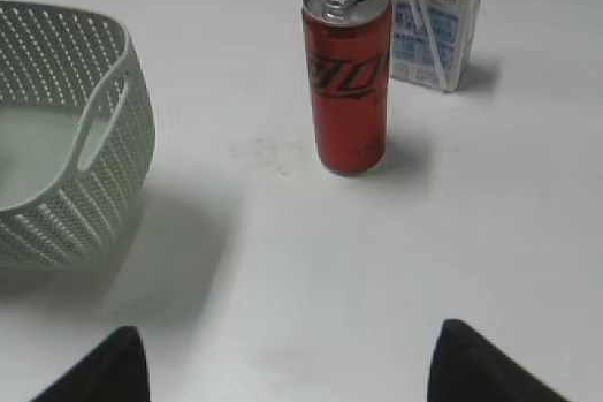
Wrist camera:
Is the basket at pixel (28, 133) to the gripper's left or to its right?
Left
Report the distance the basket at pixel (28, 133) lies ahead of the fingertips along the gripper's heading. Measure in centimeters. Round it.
Around 34 cm
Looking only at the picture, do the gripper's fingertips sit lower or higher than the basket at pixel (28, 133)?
Lower
